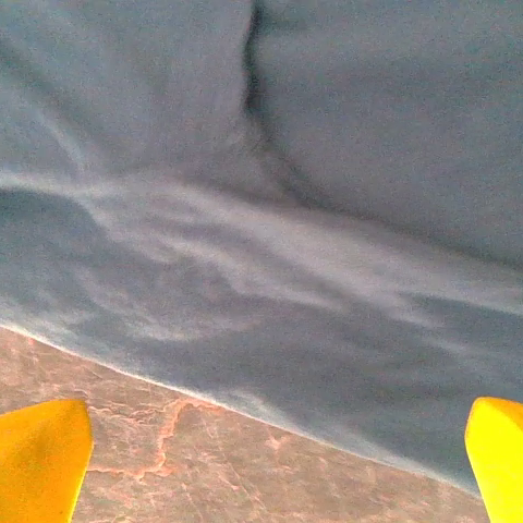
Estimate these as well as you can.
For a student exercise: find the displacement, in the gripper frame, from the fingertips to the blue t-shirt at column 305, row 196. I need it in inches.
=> right 0.4 inches, up 1.0 inches, forward 3.2 inches
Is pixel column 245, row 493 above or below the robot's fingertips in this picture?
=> below
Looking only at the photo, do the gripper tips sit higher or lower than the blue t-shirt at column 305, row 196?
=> lower
